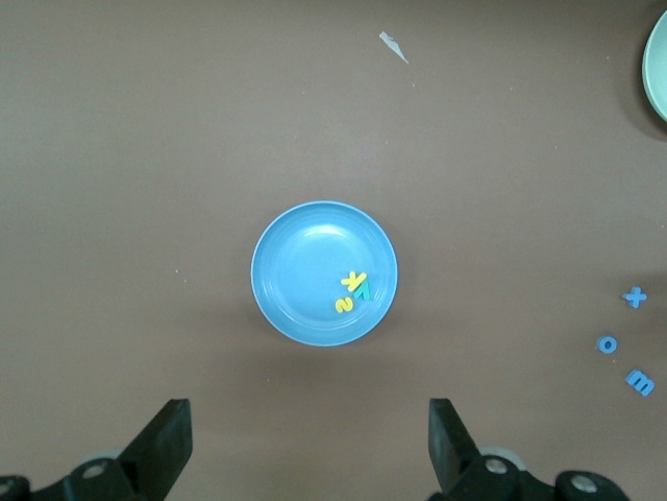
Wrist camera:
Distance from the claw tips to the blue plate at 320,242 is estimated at 403 mm.
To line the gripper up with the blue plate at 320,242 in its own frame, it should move 13 mm to the left and 44 mm up.
